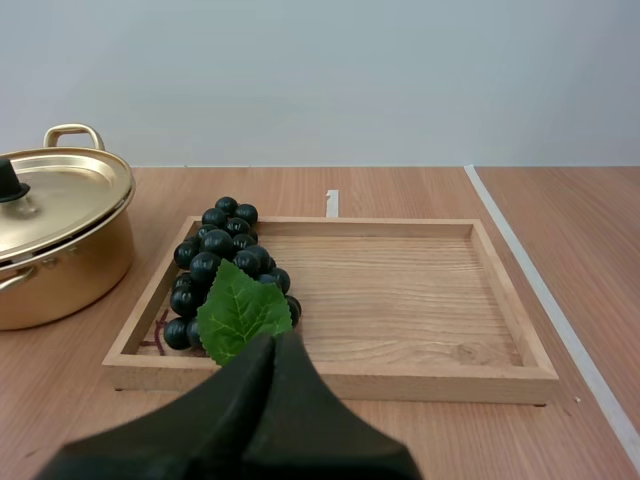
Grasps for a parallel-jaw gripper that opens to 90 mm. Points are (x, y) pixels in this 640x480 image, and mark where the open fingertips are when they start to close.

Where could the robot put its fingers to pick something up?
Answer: [[475, 288], [520, 287]]

